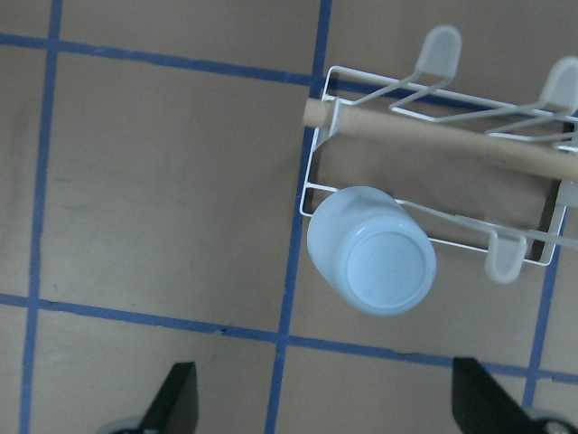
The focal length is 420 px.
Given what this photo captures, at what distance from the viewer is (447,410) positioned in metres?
0.40

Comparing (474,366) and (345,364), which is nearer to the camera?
(474,366)

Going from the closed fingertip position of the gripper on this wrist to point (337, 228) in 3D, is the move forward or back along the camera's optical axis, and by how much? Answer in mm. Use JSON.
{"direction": "forward", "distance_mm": 88}

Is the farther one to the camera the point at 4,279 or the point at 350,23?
the point at 4,279

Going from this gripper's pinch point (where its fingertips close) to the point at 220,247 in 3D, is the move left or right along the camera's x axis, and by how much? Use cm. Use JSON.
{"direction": "left", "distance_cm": 7.6}

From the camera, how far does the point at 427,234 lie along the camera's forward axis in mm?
382

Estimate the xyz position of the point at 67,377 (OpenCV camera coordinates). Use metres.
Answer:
(-0.215, 0.154, 0.402)

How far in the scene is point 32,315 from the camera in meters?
0.40

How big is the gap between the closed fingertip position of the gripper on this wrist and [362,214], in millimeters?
98

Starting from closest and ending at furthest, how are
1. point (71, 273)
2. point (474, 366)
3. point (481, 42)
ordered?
1. point (474, 366)
2. point (481, 42)
3. point (71, 273)

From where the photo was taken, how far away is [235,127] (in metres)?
0.38

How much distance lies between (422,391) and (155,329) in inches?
10.20

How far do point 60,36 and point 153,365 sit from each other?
31.2cm

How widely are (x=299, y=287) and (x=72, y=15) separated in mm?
317

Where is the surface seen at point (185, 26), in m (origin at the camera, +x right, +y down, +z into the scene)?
(-0.093, -0.168, 0.370)

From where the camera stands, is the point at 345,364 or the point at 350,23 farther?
the point at 345,364

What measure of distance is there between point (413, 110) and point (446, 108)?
30 mm

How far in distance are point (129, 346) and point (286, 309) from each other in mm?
154

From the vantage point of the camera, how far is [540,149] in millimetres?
207

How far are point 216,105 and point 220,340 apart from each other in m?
0.22

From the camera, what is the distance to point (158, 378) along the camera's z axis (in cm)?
40.1

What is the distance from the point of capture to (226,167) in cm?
38.1

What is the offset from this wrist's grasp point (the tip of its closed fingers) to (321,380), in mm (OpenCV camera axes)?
(18, 97, 238)

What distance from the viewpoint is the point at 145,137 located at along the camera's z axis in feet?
1.25

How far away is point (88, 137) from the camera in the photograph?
380mm

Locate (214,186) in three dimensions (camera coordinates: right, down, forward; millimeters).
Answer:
(-70, -28, 383)

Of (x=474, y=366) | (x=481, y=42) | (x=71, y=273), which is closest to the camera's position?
(x=474, y=366)
